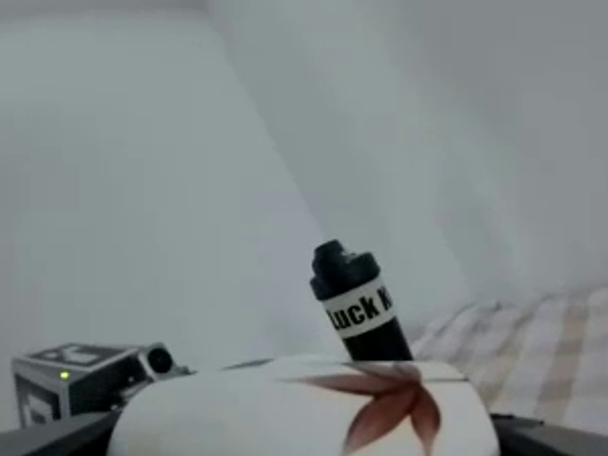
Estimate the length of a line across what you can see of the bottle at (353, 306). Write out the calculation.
True span ≈ 7.3 cm
Opposite edges: (328, 316), (387, 293)
Span in pixels = √((387 - 328)² + (316 - 293)²) = 63 px
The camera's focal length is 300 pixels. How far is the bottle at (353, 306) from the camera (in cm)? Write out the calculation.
Depth = focal length × true span / span in pixels = 300 × 7.3 / 63 = 34.8 cm
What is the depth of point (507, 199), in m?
0.396
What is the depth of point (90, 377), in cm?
14.1
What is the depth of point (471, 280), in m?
0.488
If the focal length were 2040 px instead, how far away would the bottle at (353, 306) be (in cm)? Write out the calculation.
Depth = focal length × true span / span in pixels = 2040 × 7.3 / 63 = 236.4 cm
